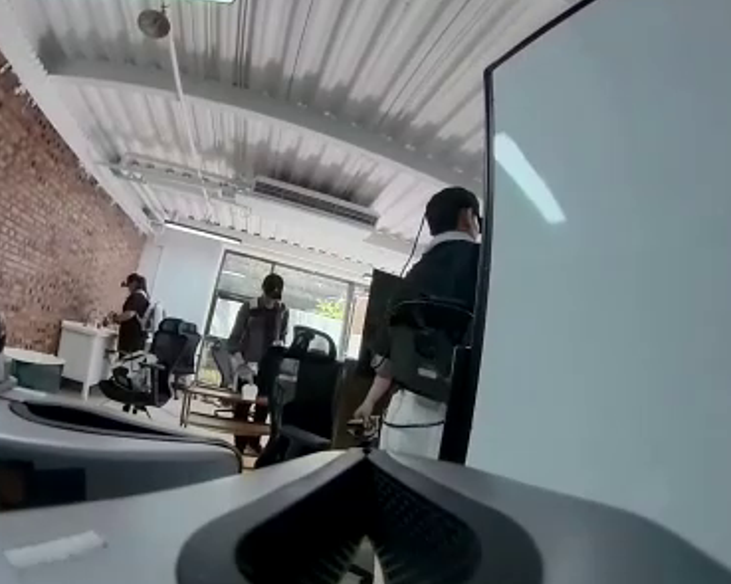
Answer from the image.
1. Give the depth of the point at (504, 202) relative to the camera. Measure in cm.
About 41.1 centimetres
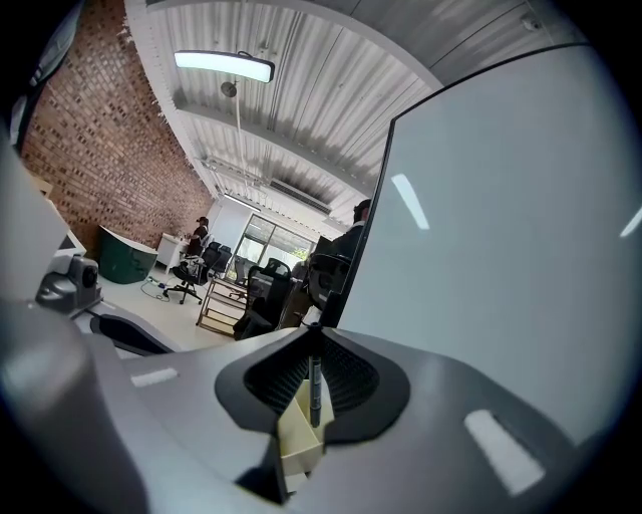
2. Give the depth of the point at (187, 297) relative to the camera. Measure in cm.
About 217.5 centimetres
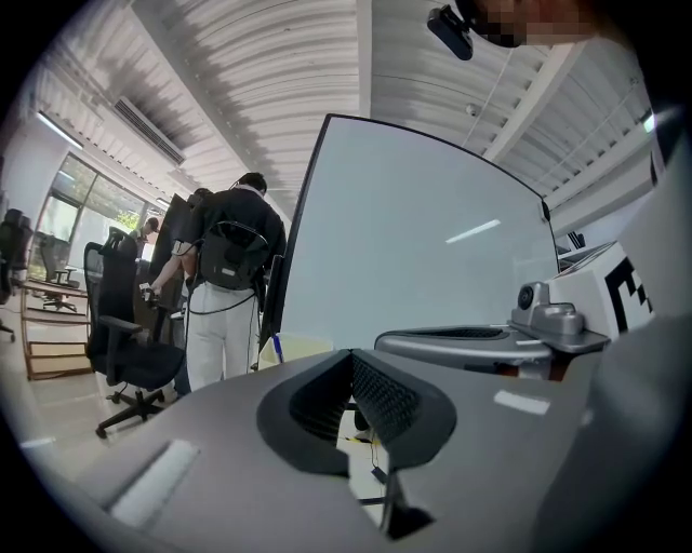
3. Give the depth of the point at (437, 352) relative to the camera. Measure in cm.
About 7.6 centimetres
